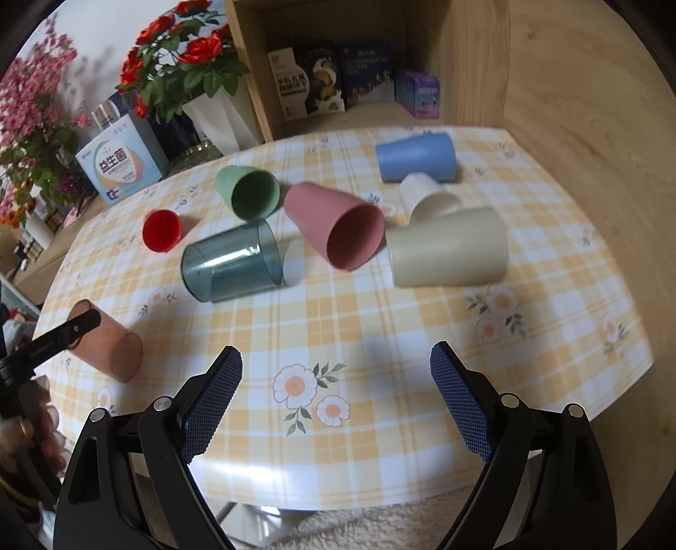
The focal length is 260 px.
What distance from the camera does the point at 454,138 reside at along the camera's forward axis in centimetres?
42.5

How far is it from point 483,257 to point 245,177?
0.319 meters

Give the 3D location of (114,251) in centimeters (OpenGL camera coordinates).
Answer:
(-43.8, 6.0, -38.5)

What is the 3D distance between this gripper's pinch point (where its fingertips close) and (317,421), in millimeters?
97

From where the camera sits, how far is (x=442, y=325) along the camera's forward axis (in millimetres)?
220

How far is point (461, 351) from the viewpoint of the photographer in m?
0.203

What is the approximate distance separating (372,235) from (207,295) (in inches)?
7.19

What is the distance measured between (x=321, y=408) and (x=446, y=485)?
123 mm

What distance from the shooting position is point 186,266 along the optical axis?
0.228 m

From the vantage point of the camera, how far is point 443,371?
0.097m

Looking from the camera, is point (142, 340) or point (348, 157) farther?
point (348, 157)

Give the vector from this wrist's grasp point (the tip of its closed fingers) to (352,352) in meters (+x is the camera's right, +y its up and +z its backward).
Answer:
(0.016, -0.025, -0.090)

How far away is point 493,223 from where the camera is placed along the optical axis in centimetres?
18.8

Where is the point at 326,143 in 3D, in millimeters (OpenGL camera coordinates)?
(-14, 268, -459)

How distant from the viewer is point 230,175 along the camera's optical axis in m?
0.310

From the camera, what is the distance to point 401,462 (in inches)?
6.27

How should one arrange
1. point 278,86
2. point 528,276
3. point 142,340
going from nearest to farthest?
point 528,276, point 142,340, point 278,86

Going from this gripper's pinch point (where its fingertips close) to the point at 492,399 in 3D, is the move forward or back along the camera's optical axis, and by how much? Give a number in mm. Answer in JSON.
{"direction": "back", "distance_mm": 61}

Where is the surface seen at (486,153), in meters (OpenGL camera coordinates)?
(0.286, 0.239, -0.387)

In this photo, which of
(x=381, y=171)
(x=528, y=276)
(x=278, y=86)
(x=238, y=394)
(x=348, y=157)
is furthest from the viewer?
(x=278, y=86)

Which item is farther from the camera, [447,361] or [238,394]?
[238,394]

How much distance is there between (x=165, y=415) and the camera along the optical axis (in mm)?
62

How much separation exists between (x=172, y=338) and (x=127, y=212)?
446 millimetres

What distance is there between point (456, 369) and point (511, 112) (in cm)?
62.3

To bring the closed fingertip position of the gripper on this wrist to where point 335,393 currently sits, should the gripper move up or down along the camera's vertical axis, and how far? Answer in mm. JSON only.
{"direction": "down", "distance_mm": 55}

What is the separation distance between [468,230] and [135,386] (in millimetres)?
380

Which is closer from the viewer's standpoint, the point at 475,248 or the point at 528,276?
the point at 475,248
